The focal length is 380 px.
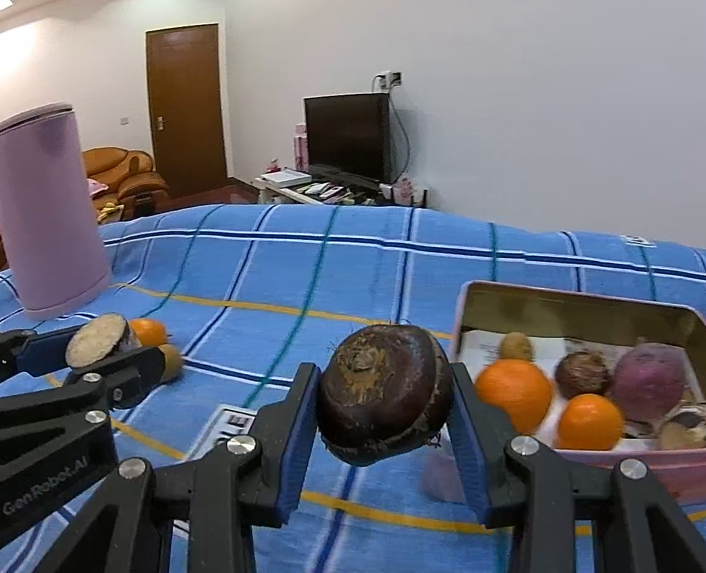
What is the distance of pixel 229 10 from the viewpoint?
3324 millimetres

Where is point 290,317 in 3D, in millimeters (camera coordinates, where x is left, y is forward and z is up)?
(53, 315, -26)

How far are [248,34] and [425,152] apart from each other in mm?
2742

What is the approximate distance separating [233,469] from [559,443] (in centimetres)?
17.6

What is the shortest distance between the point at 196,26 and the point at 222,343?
4771mm

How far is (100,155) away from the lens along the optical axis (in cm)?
308.3

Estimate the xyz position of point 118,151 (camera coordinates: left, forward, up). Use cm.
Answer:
(253.3, 324.0, 141.1)

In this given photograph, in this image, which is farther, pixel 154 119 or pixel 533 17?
pixel 154 119

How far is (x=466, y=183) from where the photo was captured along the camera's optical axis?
1.526m

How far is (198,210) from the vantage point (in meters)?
0.425

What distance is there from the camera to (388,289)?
0.322 metres

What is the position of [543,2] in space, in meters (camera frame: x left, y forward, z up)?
(-0.659, 0.916, 1.013)

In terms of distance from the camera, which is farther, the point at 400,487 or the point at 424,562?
the point at 400,487

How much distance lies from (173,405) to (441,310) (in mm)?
221

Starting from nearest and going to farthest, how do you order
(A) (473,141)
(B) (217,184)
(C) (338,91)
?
(A) (473,141)
(C) (338,91)
(B) (217,184)

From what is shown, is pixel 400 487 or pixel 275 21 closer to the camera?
pixel 400 487

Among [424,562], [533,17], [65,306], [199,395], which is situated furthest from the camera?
[533,17]

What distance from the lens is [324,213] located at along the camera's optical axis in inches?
14.91

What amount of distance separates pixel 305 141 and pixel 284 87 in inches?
28.22

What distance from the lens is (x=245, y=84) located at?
3.369 metres

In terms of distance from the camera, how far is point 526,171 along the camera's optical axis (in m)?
1.258

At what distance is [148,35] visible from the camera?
3.119 metres

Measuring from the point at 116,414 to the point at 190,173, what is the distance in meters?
4.567
